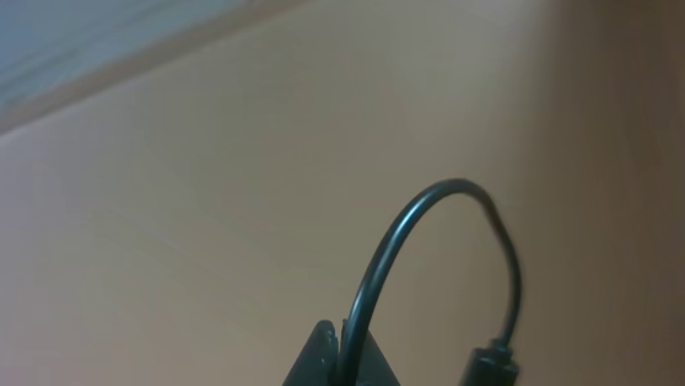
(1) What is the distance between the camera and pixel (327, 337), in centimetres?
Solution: 8.0
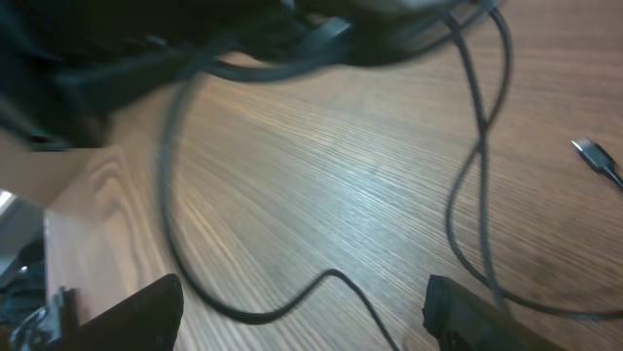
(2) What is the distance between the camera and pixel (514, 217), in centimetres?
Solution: 19.9
